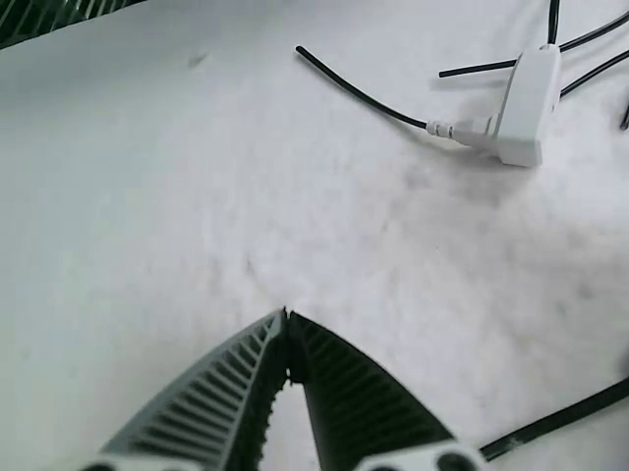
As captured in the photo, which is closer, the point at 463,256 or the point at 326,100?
the point at 463,256

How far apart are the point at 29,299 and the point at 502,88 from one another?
0.314 m

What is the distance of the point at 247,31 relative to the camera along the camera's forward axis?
0.355 meters

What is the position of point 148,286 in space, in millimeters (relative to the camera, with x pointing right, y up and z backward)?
(-97, -28, -259)

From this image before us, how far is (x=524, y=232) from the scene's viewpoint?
208mm

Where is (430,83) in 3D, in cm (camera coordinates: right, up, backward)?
(7.0, 9.3, -26.9)

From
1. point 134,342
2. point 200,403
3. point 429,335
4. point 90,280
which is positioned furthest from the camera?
point 90,280

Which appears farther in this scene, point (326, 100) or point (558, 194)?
point (326, 100)

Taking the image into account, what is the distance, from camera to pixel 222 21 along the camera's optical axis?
373 mm

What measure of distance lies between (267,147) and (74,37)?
297 millimetres

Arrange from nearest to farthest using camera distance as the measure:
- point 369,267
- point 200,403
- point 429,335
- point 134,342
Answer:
point 200,403 → point 429,335 → point 369,267 → point 134,342

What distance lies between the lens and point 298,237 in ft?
0.801

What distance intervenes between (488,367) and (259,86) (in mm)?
236

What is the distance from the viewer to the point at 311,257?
0.773ft

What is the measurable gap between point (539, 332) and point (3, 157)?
415 mm

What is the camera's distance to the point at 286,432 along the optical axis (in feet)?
0.644

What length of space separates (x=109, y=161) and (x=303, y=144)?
151mm

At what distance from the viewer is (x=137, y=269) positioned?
26.8cm

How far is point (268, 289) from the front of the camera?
234 millimetres

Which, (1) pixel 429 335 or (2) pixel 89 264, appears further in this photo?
(2) pixel 89 264

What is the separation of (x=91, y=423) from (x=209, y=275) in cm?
9.5

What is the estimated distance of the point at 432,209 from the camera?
0.748 ft

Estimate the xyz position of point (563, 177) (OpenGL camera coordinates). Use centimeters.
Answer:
(12.0, 2.9, -21.5)
